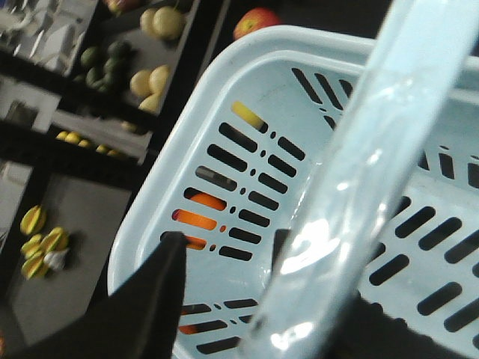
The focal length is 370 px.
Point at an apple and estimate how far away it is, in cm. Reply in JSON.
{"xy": [260, 18], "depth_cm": 67.2}
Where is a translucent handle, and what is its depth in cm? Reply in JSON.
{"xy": [349, 198], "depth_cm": 7.2}
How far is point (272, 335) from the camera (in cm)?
7.3
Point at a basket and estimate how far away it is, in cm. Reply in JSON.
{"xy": [253, 130], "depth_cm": 27.4}
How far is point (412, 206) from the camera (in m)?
0.281
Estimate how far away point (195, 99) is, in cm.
23.7
